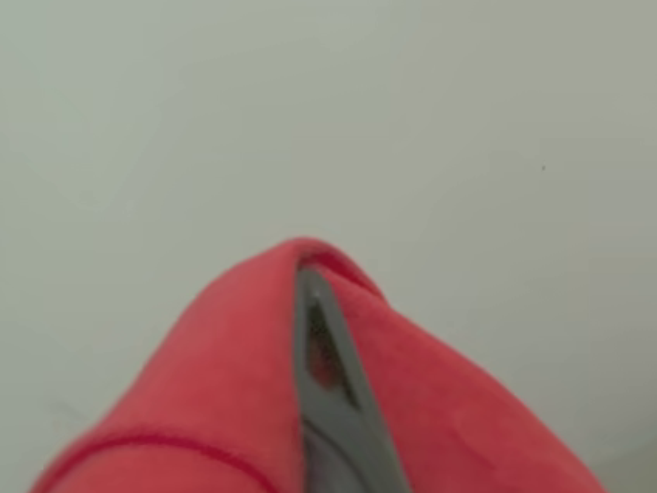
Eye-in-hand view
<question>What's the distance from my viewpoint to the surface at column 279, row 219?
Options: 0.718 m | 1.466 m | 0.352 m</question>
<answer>0.718 m</answer>
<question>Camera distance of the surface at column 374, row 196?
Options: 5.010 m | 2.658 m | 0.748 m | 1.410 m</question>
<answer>0.748 m</answer>
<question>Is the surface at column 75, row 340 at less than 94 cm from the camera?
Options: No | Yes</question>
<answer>Yes</answer>
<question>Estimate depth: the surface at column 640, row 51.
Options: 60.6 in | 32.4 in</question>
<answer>32.4 in</answer>
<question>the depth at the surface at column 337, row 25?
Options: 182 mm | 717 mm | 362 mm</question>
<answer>717 mm</answer>
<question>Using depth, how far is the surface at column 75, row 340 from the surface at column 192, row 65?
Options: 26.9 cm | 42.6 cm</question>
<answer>26.9 cm</answer>
